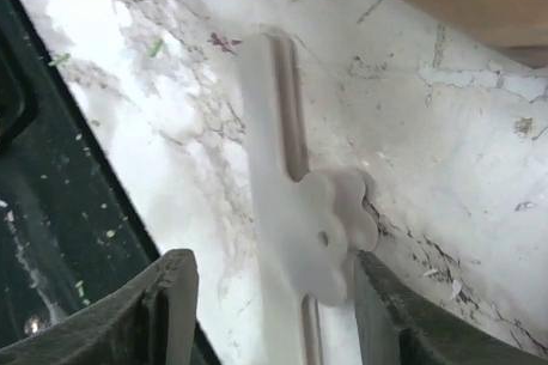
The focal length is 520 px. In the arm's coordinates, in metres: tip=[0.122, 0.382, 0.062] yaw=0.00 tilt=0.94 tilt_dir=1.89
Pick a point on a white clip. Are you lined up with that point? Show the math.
White clip: pixel (316, 224)
Spot straight below the gripper: (320, 250)
Gap right in the image ≈ -0.002 m
Gap up in the image ≈ 0.009 m
Image right, in the arm's axes = (cos(yaw), sin(yaw)) = (cos(0.00), sin(0.00)) = (1.000, 0.000)
Image up, in the arm's axes = (-sin(yaw), cos(yaw)) = (0.000, 1.000)
Move = gap right × image right + gap up × image up = -0.002 × (1.000, 0.000) + 0.009 × (0.000, 1.000) = (-0.002, 0.009) m
Target = tip + move = (0.122, 0.382) + (-0.002, 0.009) = (0.120, 0.391) m
Length of the move = √((-0.002)² + 0.009²) = 0.009 m
Lined up (within 0.02 m)? 0.009 < 0.02, so yes
